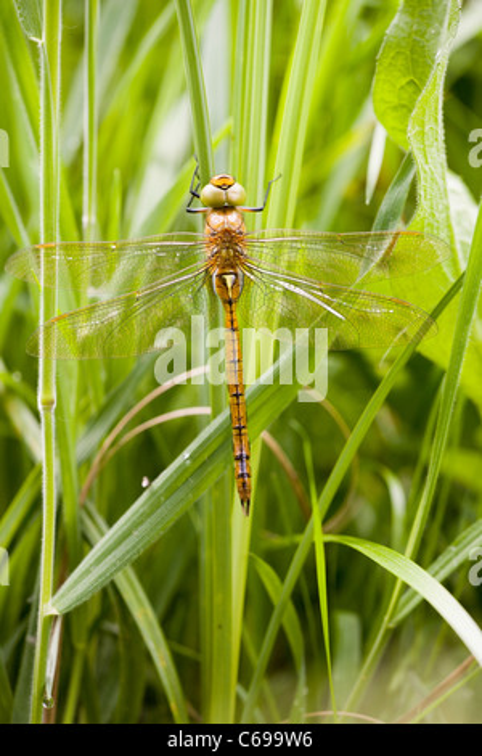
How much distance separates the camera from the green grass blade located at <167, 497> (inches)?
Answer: 8.2 inches
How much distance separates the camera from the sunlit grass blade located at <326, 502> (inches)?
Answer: 8.4 inches
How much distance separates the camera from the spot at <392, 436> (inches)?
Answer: 12.1 inches
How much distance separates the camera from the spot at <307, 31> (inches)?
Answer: 8.2 inches
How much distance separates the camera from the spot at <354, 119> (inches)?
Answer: 11.5 inches
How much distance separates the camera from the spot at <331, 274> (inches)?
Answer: 9.3 inches
